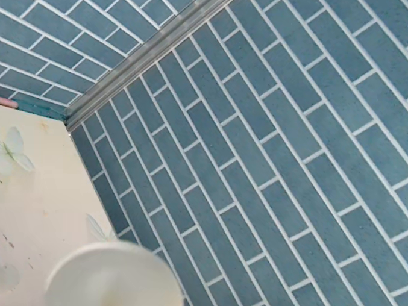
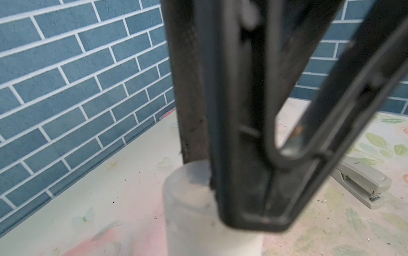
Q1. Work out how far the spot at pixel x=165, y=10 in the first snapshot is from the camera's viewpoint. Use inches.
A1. 29 inches

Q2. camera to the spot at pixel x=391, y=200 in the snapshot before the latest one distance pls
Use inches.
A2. 27 inches

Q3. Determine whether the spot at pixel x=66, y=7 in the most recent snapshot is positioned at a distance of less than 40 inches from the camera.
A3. yes

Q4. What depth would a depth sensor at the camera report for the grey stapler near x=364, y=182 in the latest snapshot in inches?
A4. 13 inches

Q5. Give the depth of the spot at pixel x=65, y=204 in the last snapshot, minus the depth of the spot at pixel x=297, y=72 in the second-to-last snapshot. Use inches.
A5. -12 inches

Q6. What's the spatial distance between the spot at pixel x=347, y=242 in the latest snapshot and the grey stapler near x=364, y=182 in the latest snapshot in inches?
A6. 4 inches

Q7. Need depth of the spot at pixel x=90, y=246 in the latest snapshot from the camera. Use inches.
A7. 14 inches

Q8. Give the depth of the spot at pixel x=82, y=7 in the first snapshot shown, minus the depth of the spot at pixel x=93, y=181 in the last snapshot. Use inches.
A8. 4 inches

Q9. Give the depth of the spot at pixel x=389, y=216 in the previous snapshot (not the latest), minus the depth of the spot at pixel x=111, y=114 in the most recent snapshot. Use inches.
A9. 5 inches

